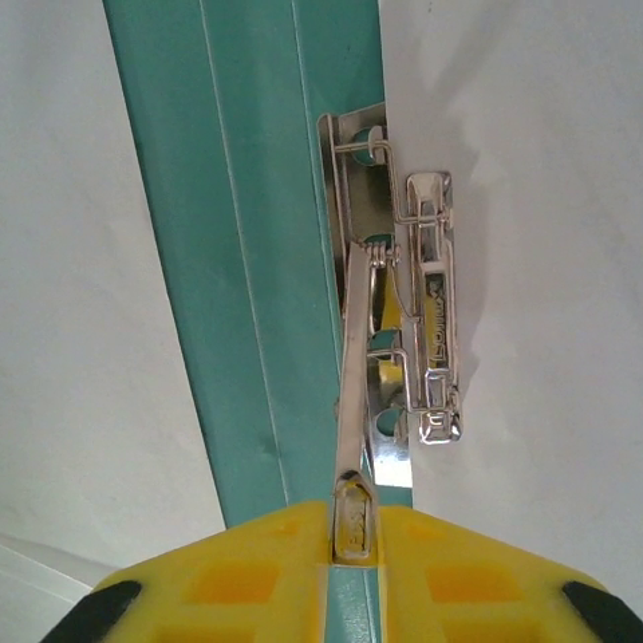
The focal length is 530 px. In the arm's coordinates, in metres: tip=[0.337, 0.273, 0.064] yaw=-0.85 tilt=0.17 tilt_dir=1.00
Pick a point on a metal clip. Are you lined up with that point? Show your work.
Metal clip: pixel (411, 365)
Where the gripper would land: (354, 529)
Error right in the picture ≈ 0.012 m
Error up in the picture ≈ 0.015 m
Picture right, in the arm's axes = (cos(yaw), sin(yaw)) = (cos(-0.85), sin(-0.85)) = (0.660, -0.751)
Picture up, in the arm's axes = (-sin(yaw), cos(yaw)) = (0.751, 0.660)
Move = error right × picture right + error up × picture up = 0.012 × (0.660, -0.751) + 0.015 × (0.751, 0.660) = (0.019, 0.001) m
Goal = tip + move = (0.337, 0.273) + (0.019, 0.001) = (0.356, 0.274) m
Distance to move = √(0.019² + 0.001²) = 0.019 m
Lined up (within 0.02 m)? 0.019 < 0.02, so yes
